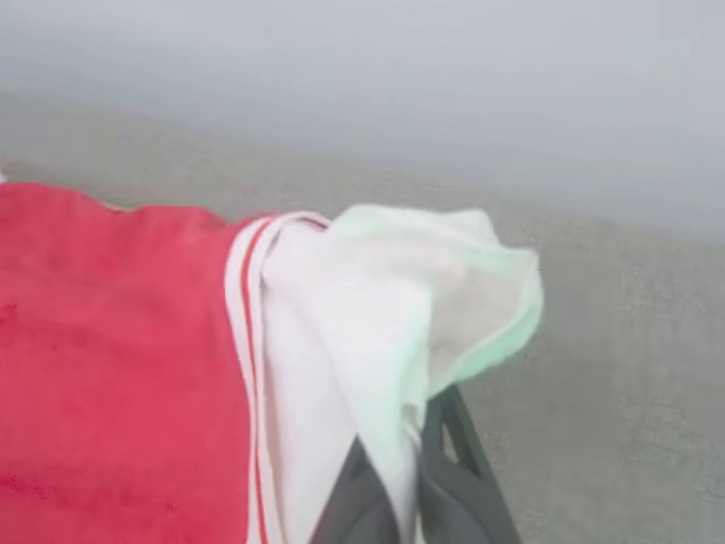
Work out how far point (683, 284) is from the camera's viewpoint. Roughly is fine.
Approx. 0.30 m.
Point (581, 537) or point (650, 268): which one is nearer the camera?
Point (581, 537).
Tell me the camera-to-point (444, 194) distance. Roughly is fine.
Approx. 0.35 m.
